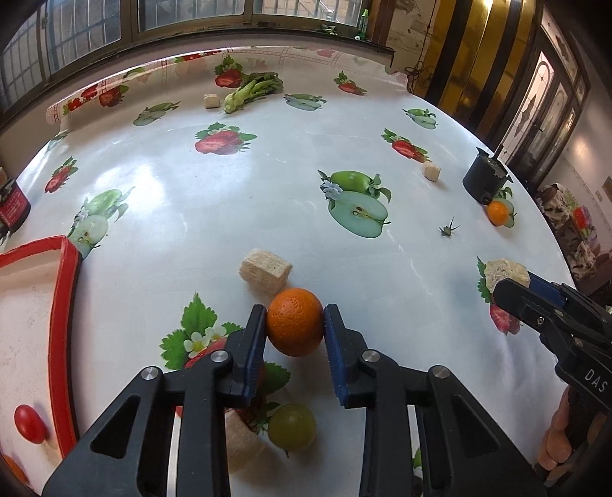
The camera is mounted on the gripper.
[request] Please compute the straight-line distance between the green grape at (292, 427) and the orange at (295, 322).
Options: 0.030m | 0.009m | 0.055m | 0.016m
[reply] 0.055m
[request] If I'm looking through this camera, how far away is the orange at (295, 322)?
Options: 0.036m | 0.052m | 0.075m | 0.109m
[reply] 0.109m
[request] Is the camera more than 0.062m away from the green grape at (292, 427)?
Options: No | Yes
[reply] Yes
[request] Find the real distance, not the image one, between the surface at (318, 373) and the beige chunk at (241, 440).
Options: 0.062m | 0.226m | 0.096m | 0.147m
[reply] 0.062m
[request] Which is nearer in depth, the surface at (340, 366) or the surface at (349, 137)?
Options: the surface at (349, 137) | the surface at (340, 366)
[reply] the surface at (340, 366)
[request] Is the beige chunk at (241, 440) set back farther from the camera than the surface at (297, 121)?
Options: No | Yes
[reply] No
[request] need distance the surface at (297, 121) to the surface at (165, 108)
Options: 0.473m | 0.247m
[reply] 0.247m
